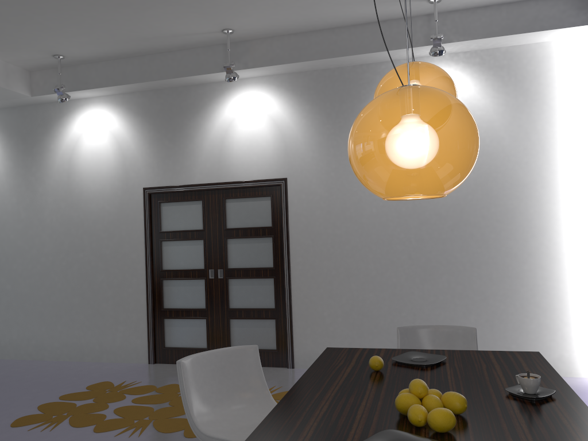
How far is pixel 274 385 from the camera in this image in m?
4.89

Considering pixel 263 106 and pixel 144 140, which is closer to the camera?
pixel 263 106

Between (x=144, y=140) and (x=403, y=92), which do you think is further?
(x=144, y=140)

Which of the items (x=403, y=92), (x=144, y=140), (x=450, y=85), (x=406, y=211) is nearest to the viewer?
(x=403, y=92)

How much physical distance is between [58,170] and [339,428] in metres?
5.68

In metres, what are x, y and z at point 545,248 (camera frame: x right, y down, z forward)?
(2.40, 0.27, 4.86)

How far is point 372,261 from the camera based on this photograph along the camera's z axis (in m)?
5.29

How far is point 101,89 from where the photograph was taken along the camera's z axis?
589 cm

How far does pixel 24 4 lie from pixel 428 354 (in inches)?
169

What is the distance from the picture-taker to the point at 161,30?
198 inches

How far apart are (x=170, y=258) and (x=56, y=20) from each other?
8.86 ft

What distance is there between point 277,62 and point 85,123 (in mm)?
2589

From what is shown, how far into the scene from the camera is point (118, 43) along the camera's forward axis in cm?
532

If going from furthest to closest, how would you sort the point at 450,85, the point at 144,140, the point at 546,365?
the point at 144,140, the point at 546,365, the point at 450,85

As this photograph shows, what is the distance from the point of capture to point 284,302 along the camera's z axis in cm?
554

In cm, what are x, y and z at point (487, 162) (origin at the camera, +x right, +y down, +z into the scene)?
(191, -57, 501)

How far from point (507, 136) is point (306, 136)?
2.01m

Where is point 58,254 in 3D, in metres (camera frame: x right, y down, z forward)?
(-2.91, 0.42, 6.29)

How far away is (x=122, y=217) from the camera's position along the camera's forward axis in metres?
6.06

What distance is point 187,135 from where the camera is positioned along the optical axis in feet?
19.2

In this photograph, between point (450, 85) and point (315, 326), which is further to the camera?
point (315, 326)

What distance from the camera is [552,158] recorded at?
4863mm

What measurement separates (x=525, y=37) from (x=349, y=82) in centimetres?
172
